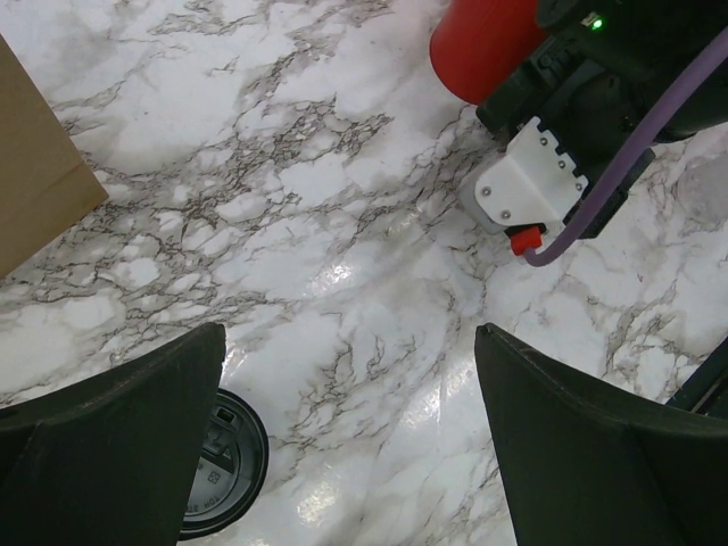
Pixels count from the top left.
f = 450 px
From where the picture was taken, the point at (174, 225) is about 346 mm away.
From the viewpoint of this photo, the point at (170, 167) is 354 mm away.
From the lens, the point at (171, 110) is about 364 mm away.
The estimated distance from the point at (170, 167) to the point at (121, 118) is 55 mm.
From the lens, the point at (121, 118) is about 352 mm away.
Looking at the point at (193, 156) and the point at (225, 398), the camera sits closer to the point at (225, 398).
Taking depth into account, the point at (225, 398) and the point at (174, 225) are 140 mm apart.
